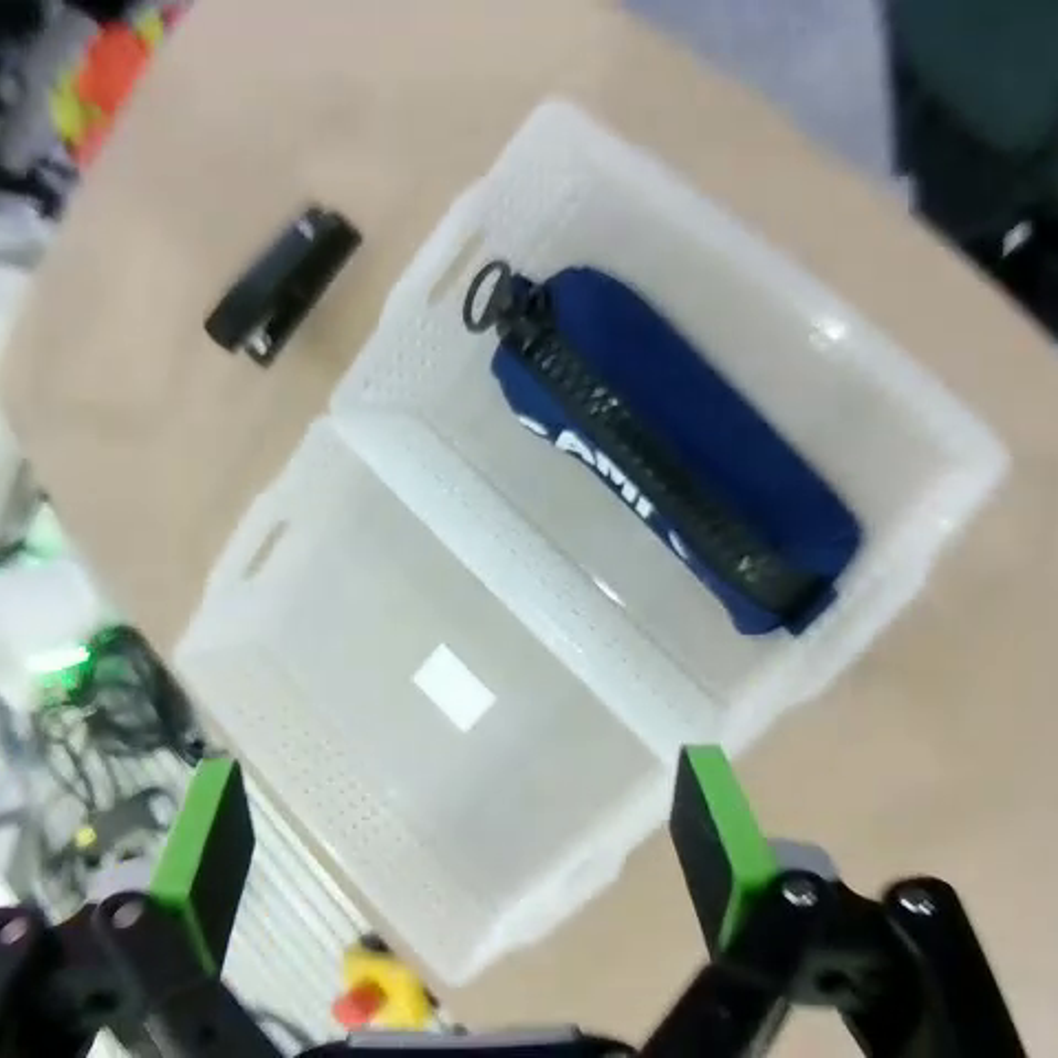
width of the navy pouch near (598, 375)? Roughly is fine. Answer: 81 millimetres.
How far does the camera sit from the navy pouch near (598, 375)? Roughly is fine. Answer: 351 millimetres.
